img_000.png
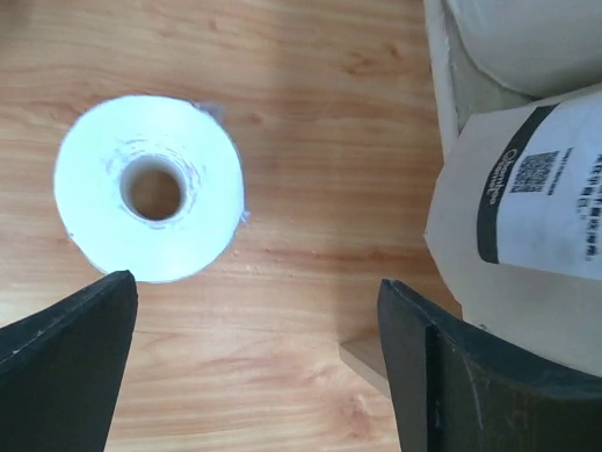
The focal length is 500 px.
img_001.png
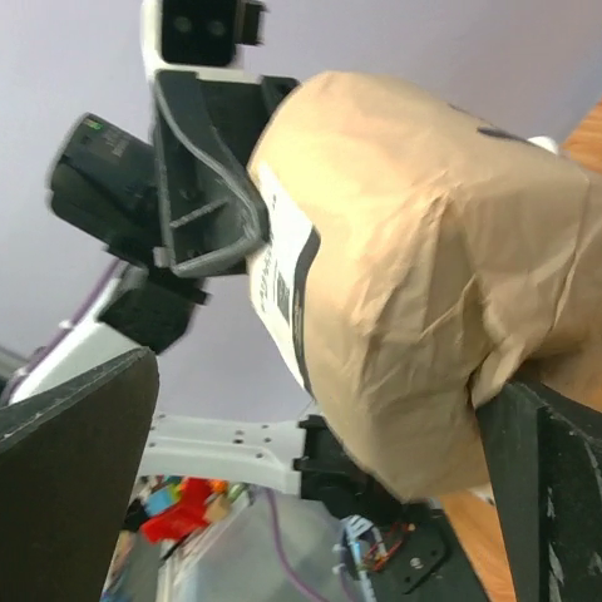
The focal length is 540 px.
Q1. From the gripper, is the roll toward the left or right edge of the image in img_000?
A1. left

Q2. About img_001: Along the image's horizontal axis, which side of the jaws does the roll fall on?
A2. right

